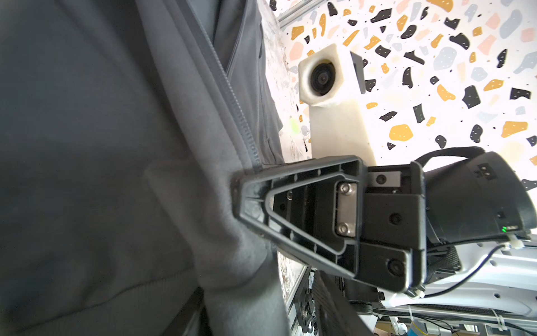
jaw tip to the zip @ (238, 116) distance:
7.8 cm
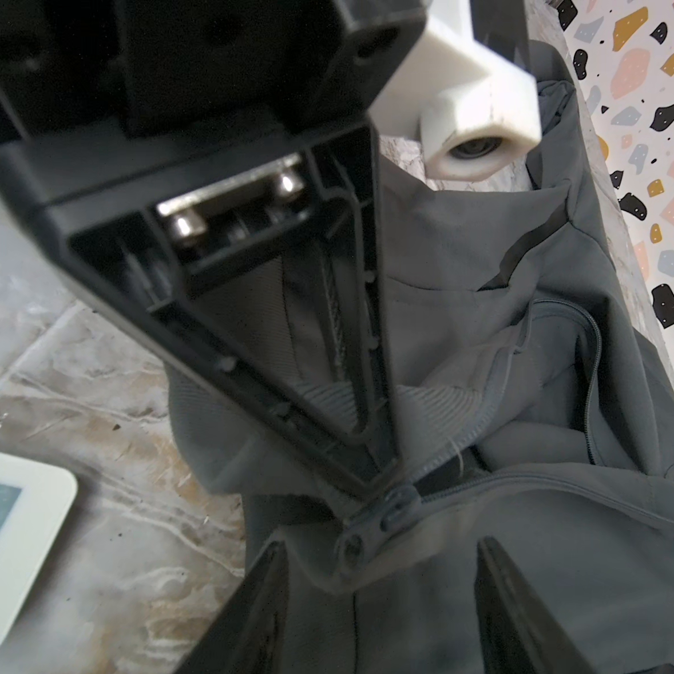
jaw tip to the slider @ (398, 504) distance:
1.3 cm
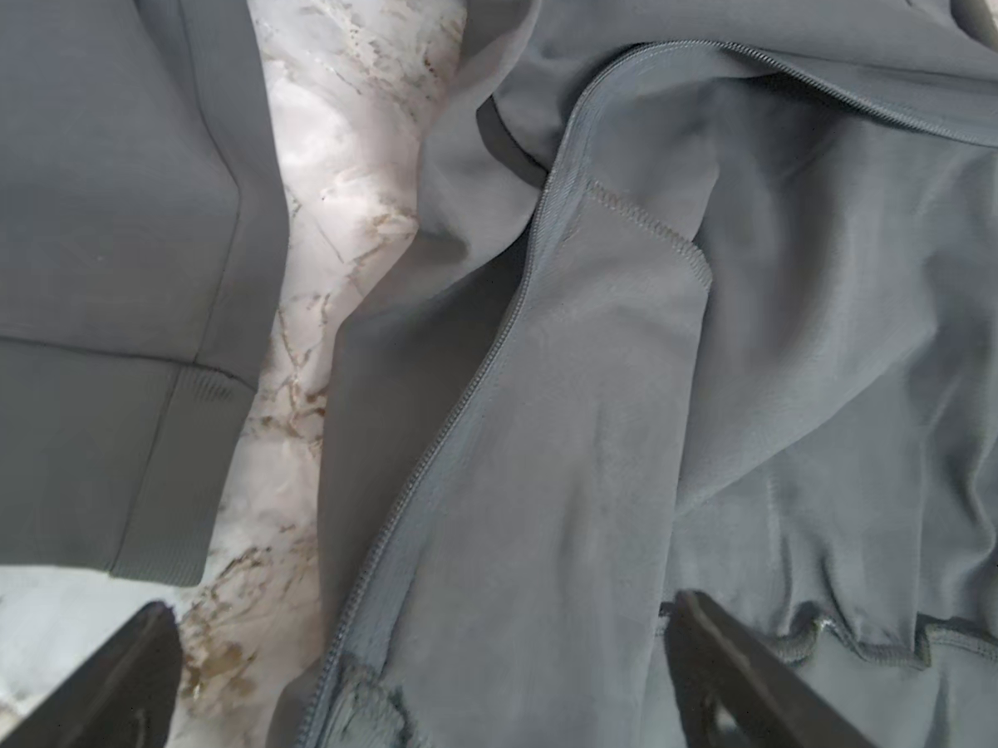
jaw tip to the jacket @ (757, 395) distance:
18.2 cm
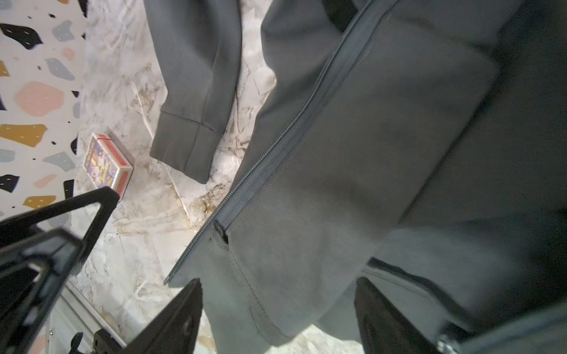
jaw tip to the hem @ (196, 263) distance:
9.8 cm
